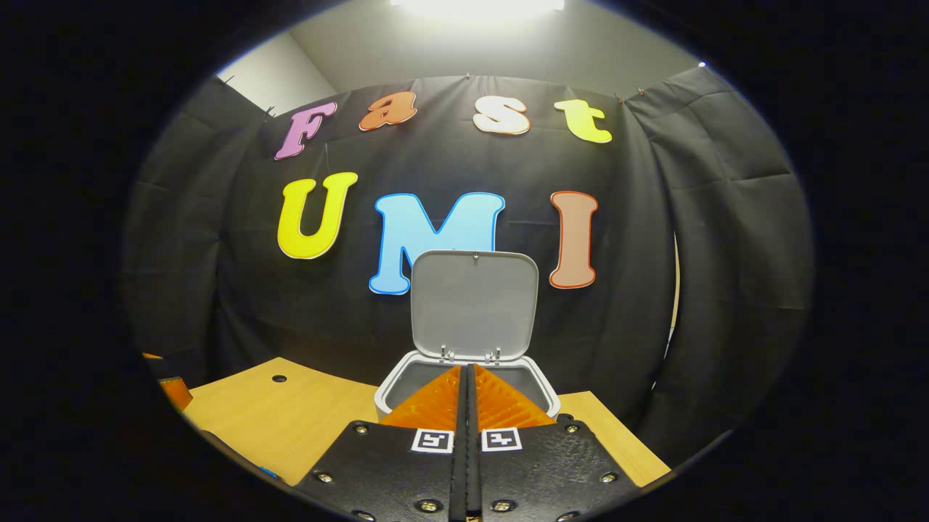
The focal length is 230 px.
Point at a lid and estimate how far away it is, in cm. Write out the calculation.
Pixel: (472, 287)
Endpoints: (411, 303), (535, 308)
Apparent size = √((535 − 411)² + (308 − 303)²) = 124 px
Actual size ≈ 19.4 cm
Distance = focal length × actual size / apparent size = 230 × 19.4 / 124 = 36.0 cm
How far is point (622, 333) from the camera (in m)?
0.588
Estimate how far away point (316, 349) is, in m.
0.599
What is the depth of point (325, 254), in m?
0.578
